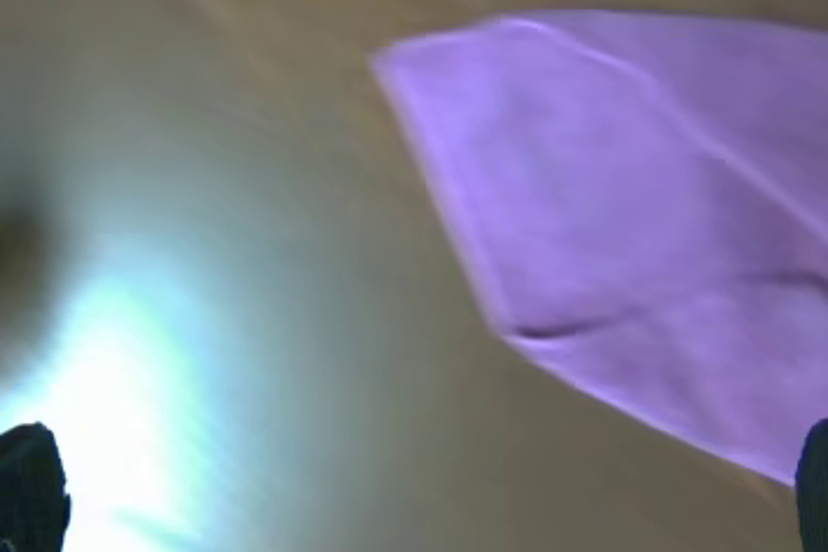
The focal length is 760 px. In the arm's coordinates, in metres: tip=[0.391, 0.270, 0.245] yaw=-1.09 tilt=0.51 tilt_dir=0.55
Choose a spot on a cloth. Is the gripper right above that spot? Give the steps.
Cloth: at (796, 228)
Going straight down, the gripper lands at: (443, 326)
Error right in the picture ~ 0.160 m
Error up in the picture ~ 0.046 m
Picture right, in the arm's axes = (cos(yaw), sin(yaw)) = (cos(-1.09), sin(-1.09)) = (0.462, -0.887)
Picture up, in the arm's axes = (-sin(yaw), cos(yaw)) = (0.887, 0.462)
Move = error right * picture right + error up * picture up = 0.160 * (0.462, -0.887) + 0.046 * (0.887, 0.462) = (0.115, -0.121) m
Target = tip + move = (0.391, 0.270) + (0.115, -0.121) = (0.506, 0.149) m
Distance to move = sqrt(0.115**2 + (-0.121)**2) = 0.167 m
Lined up (within 0.02 m)? 0.167 >= 0.02, so no
